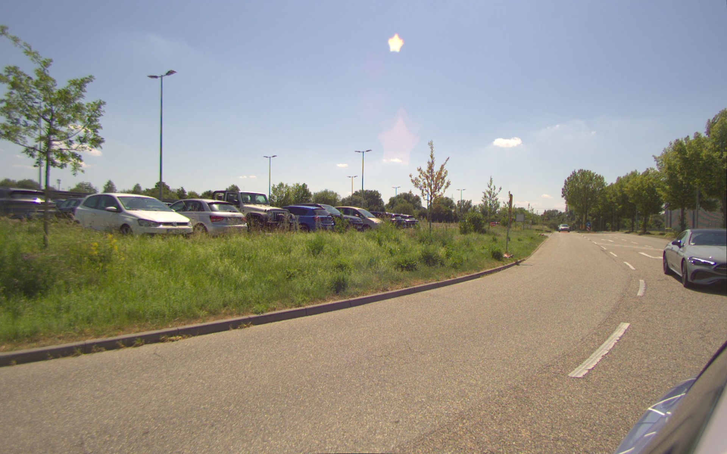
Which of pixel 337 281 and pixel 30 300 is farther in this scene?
pixel 337 281

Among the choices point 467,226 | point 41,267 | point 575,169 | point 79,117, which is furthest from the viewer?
point 575,169

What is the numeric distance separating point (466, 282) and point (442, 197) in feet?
27.0

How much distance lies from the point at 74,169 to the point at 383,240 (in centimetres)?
965

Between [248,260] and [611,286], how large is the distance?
8682mm

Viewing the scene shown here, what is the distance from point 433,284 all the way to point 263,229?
606 centimetres

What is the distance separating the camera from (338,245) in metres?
10.5

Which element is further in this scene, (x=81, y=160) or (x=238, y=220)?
(x=238, y=220)

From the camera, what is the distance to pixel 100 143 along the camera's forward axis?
21.8 feet

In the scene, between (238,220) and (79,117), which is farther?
(238,220)

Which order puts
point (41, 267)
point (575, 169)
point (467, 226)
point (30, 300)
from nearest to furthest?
point (30, 300) < point (41, 267) < point (467, 226) < point (575, 169)

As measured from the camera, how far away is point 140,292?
593 cm

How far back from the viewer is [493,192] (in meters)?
30.6

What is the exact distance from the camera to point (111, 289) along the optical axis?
18.8 feet

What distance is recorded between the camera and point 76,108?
6059mm

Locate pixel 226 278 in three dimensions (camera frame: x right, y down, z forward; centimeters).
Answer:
(-242, 99, 688)

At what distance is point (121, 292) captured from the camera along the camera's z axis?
5738 millimetres

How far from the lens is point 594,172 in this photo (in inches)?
2691

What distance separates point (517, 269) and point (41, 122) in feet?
41.1

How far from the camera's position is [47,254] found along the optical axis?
19.2ft

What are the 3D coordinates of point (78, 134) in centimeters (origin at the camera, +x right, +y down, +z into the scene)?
(-484, -147, 651)

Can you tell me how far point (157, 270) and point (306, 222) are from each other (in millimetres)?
9903

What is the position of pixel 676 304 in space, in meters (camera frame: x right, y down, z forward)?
(6.04, 1.50, 7.15)
